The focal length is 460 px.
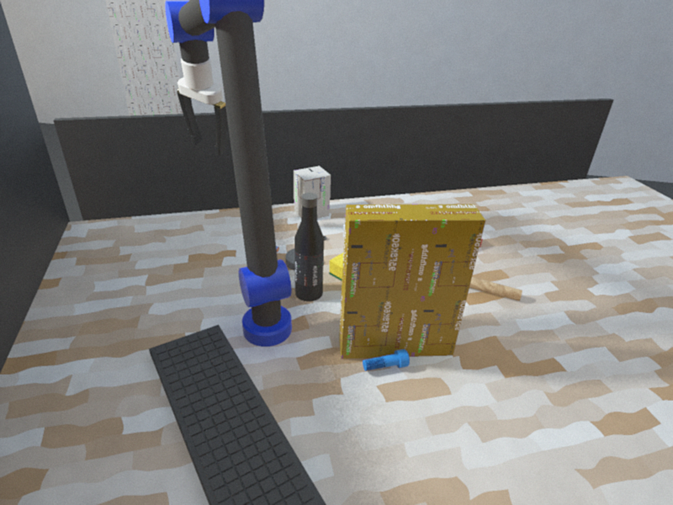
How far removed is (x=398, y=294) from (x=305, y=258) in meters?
0.228

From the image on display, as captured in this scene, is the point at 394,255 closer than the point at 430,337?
Yes

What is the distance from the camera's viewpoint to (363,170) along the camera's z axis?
155.2 cm

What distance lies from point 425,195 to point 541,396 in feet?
2.518

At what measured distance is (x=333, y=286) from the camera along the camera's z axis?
102.0 centimetres

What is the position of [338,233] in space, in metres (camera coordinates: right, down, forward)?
(0.006, -0.050, 1.213)

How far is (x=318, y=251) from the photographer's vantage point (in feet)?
2.993

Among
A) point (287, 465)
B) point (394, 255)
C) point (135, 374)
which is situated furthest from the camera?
point (135, 374)

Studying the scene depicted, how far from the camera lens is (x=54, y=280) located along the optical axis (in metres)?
1.001

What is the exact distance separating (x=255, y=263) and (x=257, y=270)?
14 mm

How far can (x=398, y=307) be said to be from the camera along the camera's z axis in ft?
2.565

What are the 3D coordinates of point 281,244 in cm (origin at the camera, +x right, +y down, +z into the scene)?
(-13.8, -2.0, 115.8)

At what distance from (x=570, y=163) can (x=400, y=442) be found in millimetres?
1463

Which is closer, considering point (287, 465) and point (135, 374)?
point (287, 465)

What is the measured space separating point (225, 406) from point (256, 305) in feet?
0.584

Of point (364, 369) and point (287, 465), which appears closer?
point (287, 465)

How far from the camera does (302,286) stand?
955 millimetres

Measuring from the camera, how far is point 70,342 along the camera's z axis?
0.850m

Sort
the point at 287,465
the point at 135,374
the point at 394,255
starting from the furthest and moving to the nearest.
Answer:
the point at 135,374, the point at 394,255, the point at 287,465

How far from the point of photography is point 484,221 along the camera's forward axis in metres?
0.701

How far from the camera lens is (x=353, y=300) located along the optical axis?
766mm

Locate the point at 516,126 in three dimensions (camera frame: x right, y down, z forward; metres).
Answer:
(0.625, -0.438, 1.609)

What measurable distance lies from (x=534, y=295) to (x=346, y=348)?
18.44 inches
